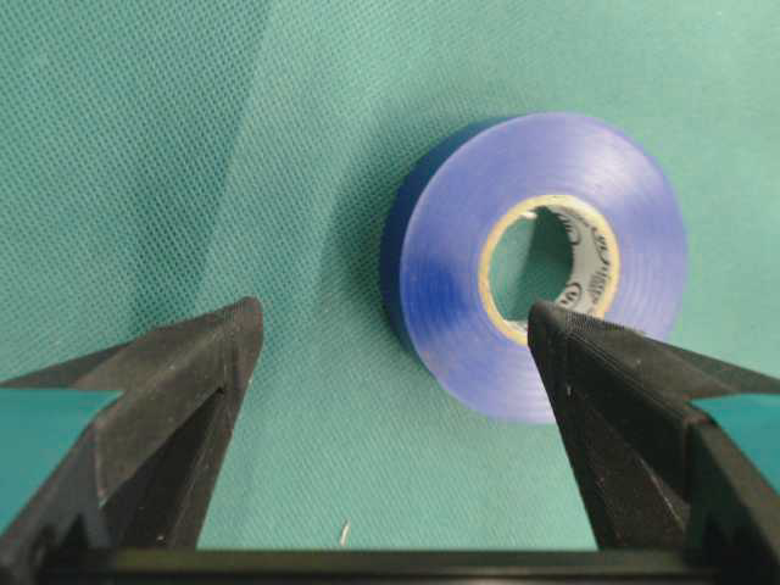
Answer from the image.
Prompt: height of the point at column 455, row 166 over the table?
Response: 1.8 cm

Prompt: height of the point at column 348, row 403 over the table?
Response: 0.0 cm

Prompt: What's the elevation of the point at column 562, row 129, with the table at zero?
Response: 1.8 cm

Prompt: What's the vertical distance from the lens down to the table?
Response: 18.0 cm

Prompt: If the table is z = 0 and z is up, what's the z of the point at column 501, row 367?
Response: 1.8 cm

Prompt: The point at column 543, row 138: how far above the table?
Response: 1.8 cm

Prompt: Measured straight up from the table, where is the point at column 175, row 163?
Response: 0.0 cm

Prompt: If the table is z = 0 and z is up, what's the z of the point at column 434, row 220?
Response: 1.7 cm

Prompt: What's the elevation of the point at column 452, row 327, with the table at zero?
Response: 1.8 cm

